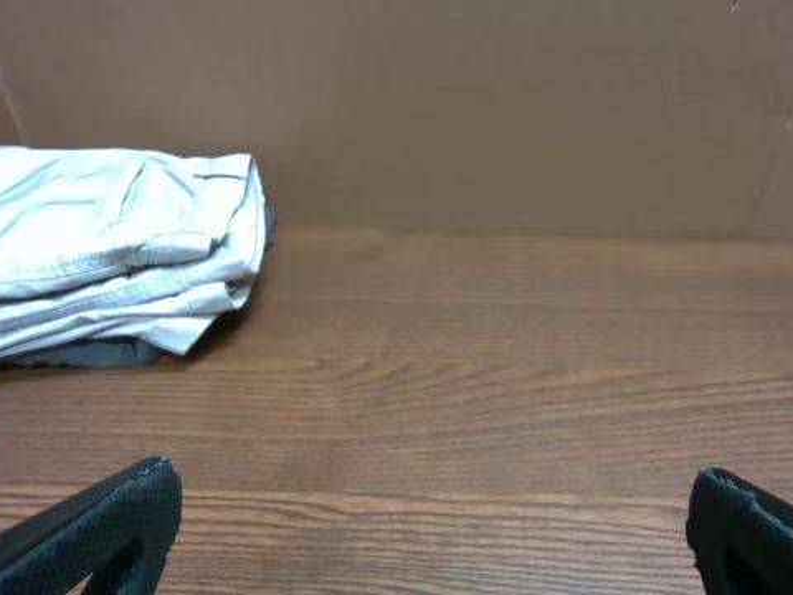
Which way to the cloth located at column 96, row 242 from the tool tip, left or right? left
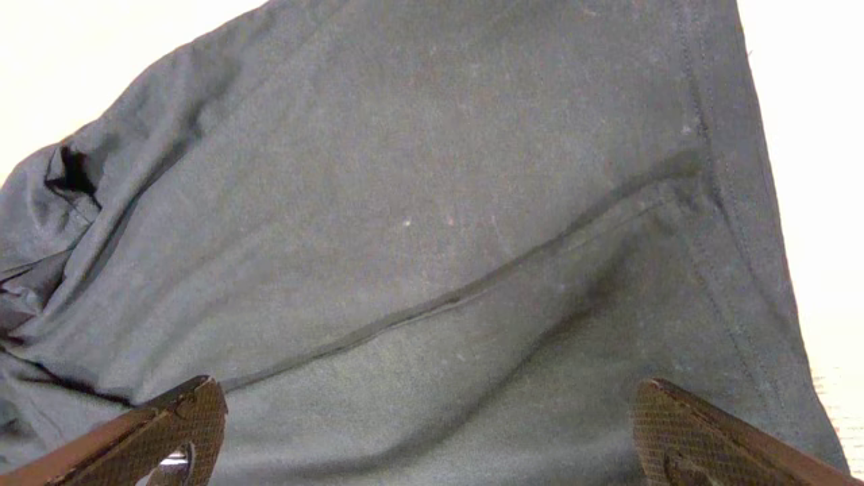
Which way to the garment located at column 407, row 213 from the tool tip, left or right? left
